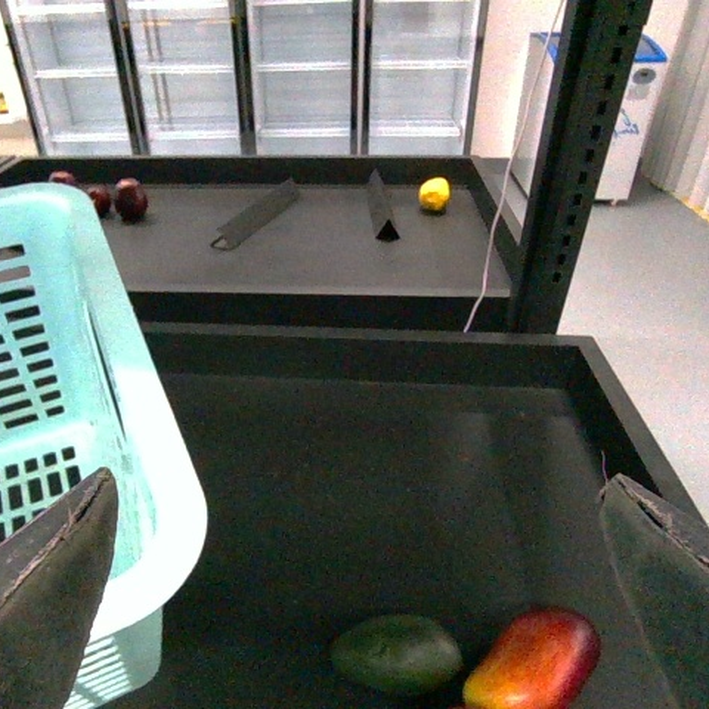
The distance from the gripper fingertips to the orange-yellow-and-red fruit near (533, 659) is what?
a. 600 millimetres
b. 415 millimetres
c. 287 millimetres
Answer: b.
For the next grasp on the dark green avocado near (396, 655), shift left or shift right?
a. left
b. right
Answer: b.
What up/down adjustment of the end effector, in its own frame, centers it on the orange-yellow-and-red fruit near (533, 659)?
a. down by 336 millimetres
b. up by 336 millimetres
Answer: a.
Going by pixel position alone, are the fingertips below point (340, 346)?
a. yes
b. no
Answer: a.
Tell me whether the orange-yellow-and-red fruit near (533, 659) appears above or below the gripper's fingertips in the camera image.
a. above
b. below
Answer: b.
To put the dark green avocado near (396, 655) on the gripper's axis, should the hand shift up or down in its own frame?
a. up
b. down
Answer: b.
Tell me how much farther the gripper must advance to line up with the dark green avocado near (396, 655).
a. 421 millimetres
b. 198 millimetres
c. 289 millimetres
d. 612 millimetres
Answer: b.
